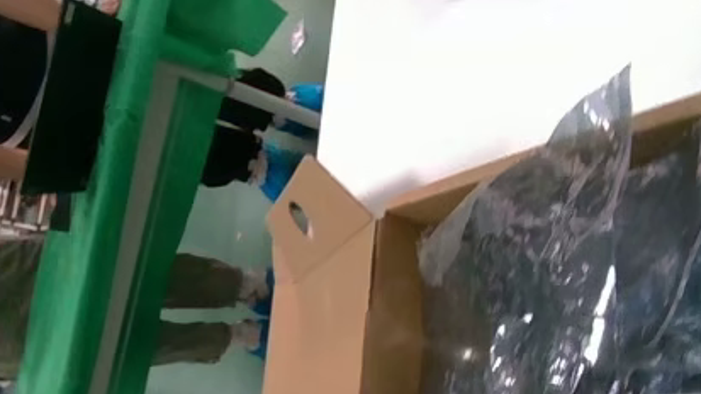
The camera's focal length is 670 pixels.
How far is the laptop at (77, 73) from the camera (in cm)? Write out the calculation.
Real size ≈ 31.9 cm
Opposite edges: (54, 193), (91, 8)
Size in the image = √((91 - 54)² + (193 - 8)²) = 189 px
Depth = focal length × real size / size in the image = 670 × 31.9 / 189 = 113.1 cm
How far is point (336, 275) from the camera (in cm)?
35.5
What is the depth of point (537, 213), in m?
0.17
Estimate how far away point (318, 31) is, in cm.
224.8
